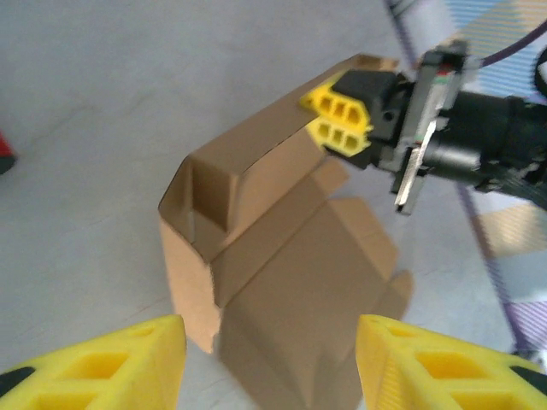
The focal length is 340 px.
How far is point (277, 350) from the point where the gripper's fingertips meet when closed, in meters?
0.26

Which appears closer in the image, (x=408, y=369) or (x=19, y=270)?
(x=408, y=369)

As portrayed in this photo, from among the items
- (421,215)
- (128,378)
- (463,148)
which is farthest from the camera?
(421,215)

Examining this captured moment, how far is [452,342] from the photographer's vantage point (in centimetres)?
7.2

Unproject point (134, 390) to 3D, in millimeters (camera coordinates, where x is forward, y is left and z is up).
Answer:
(61, 25, -34)

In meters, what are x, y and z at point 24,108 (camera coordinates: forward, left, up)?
(0.266, 0.196, 0.079)

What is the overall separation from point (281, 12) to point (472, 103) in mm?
376

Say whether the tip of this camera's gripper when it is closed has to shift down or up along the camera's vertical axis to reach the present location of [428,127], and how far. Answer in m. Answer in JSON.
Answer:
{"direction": "up", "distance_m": 0.080}

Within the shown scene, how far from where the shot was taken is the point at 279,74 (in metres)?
0.44

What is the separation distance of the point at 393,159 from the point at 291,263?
7.35 inches

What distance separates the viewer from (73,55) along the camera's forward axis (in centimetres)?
30.0

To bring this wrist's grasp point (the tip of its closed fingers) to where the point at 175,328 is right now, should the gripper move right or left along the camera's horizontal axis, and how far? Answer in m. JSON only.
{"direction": "left", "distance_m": 0.024}

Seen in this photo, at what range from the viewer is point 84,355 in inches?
2.73

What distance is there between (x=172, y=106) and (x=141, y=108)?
0.03 m

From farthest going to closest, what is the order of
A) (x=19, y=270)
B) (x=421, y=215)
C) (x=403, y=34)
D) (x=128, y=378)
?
(x=403, y=34)
(x=421, y=215)
(x=19, y=270)
(x=128, y=378)

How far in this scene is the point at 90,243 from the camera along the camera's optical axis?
0.27 meters

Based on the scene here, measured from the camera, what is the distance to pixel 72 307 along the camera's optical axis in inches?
9.69

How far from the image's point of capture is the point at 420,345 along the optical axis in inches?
2.80

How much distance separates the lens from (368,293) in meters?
0.42

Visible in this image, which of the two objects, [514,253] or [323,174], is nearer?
[323,174]

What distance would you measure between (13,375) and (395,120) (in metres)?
0.20

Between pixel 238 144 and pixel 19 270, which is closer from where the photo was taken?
pixel 238 144

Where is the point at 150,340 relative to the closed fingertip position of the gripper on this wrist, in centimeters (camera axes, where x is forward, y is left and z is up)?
(-1.9, 2.7, 0.5)

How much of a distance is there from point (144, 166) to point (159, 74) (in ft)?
0.34

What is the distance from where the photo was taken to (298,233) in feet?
1.25

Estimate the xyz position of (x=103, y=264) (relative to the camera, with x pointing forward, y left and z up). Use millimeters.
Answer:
(265, 131, -46)

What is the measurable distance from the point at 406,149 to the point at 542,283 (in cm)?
58.7
